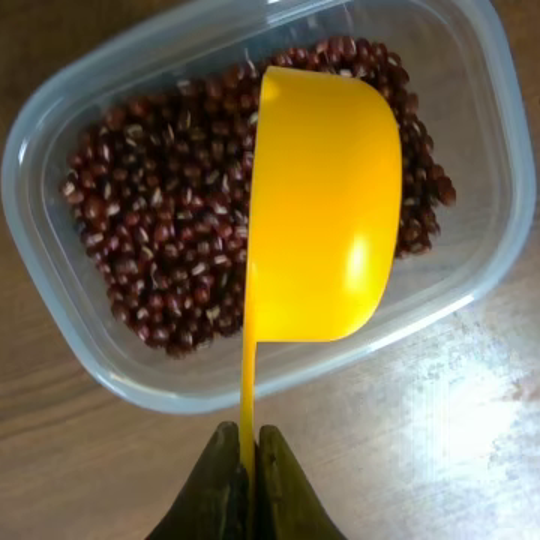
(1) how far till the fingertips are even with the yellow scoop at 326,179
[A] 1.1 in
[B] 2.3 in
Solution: A
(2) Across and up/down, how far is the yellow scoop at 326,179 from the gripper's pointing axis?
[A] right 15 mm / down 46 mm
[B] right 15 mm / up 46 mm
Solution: B
